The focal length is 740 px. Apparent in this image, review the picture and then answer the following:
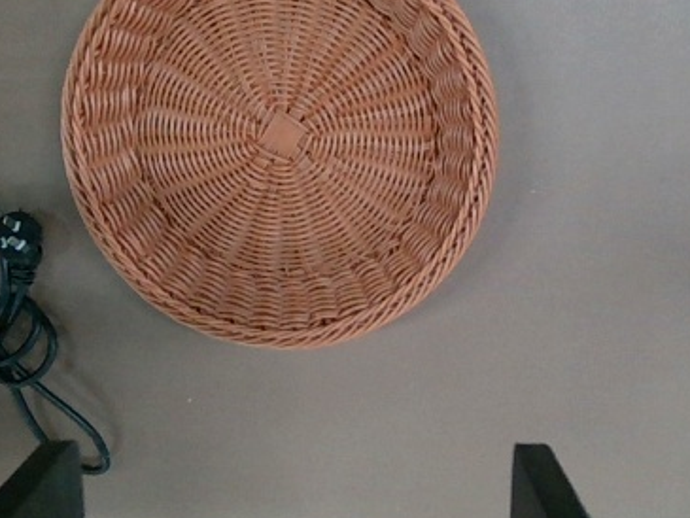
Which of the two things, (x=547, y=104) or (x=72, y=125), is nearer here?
(x=72, y=125)

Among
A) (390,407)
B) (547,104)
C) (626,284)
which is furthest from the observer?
(390,407)

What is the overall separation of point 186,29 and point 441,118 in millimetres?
189

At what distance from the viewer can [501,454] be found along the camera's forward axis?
606 millimetres

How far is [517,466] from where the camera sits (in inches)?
5.62

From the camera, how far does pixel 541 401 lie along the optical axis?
591 millimetres

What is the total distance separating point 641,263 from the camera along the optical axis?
554mm

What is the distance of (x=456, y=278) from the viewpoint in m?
0.564

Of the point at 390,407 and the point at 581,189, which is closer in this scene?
the point at 581,189

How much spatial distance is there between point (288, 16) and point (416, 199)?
158 millimetres

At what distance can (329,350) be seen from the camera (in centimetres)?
58.6

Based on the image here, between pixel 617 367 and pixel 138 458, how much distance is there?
39.7cm

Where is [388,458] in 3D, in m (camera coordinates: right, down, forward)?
(0.036, 0.163, 0.612)

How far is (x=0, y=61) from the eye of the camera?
0.532 meters

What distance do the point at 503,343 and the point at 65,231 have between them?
351 mm

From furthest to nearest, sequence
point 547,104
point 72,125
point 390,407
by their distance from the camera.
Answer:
point 390,407
point 547,104
point 72,125

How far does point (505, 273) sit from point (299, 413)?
201 millimetres

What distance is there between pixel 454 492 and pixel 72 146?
405 mm

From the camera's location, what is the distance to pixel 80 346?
0.596 meters

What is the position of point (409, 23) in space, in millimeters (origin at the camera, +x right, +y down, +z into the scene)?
(43, -158, 484)

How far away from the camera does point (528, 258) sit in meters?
0.557

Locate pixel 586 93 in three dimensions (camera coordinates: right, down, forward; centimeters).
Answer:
(17.5, -11.9, 52.0)
